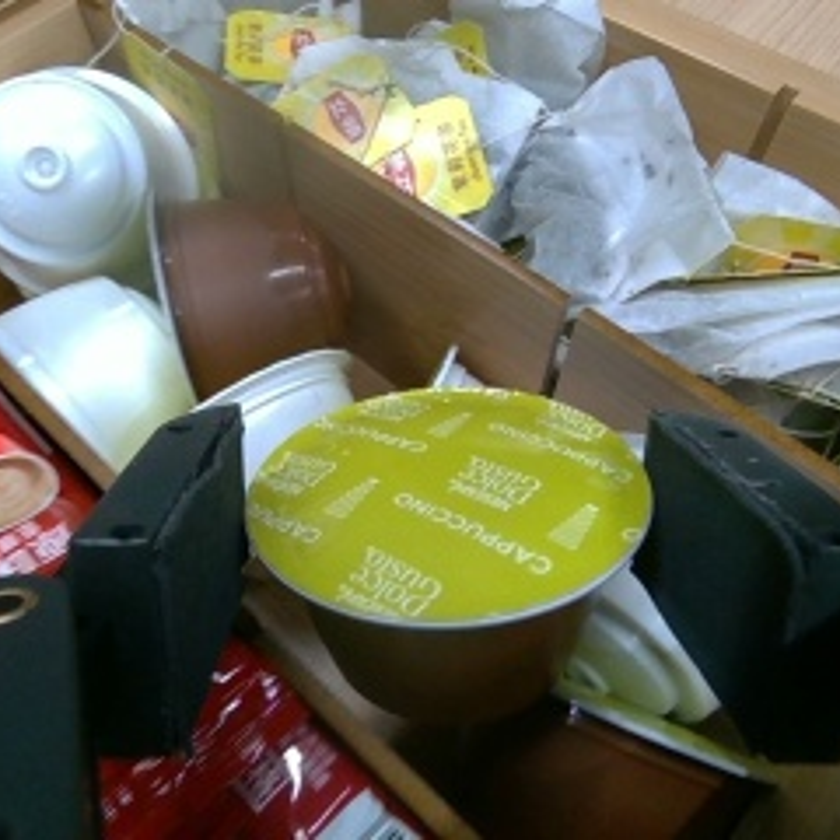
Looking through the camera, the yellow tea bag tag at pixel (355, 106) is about 17.1 cm away.
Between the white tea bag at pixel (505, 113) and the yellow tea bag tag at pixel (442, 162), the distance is 1.8 cm.
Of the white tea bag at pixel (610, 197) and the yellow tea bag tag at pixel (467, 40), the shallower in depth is the white tea bag.
